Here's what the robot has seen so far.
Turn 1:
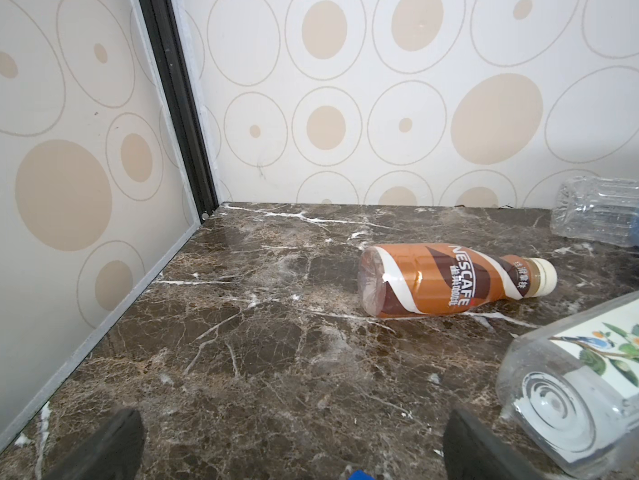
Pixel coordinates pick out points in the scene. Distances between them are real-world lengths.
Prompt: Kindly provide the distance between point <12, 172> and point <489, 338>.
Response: approx. 42.5cm

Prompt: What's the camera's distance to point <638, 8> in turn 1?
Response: approx. 36.2cm

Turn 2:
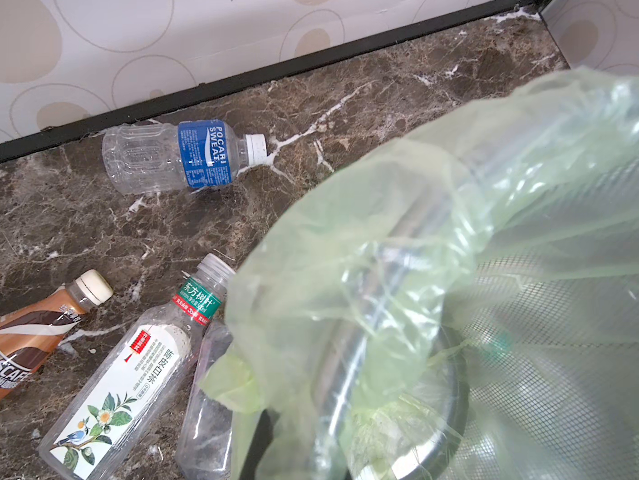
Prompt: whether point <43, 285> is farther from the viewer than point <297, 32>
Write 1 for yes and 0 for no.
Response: 0

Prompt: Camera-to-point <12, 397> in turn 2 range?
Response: approx. 26.4cm

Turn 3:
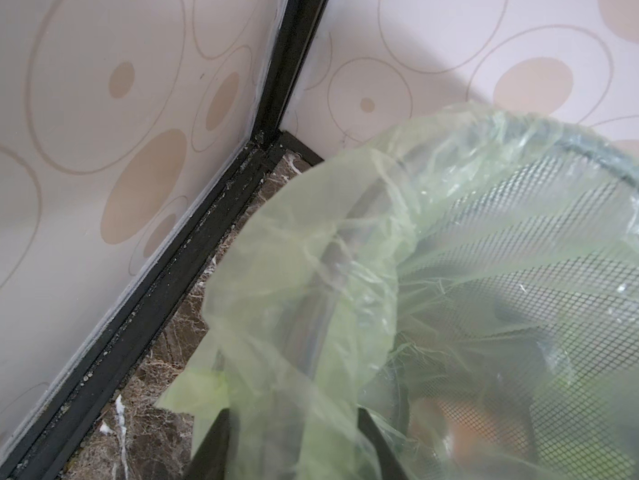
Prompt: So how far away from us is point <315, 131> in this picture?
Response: approx. 44.0cm

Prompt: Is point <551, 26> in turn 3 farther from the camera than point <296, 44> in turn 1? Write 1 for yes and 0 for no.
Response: 0

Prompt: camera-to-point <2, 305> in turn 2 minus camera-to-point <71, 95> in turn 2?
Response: approx. -5.1cm

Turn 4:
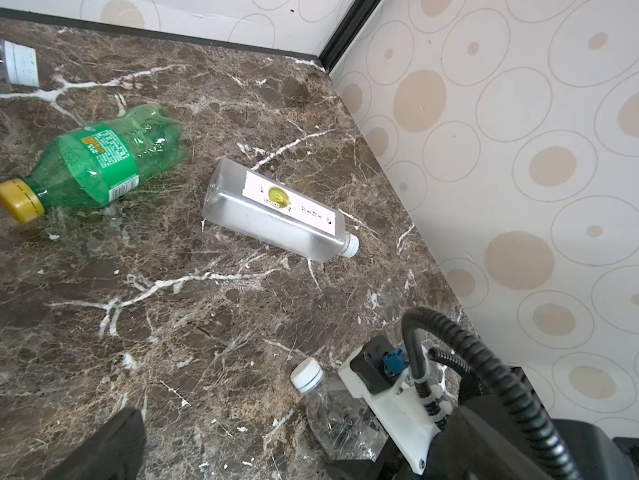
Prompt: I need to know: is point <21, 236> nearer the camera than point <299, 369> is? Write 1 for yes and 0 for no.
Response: 1

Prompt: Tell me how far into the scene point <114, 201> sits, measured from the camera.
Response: approx. 29.0cm

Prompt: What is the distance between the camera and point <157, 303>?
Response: approx. 27.6cm

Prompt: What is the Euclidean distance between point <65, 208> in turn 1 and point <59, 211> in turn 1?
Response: approx. 0.7cm

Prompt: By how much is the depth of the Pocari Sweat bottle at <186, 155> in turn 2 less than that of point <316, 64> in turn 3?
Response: 7.0cm

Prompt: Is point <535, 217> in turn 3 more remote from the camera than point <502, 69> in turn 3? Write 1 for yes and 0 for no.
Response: 0

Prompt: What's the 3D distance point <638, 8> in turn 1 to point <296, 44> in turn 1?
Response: approx. 37.0cm

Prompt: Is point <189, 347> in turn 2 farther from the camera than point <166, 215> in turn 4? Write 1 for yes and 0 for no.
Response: 0

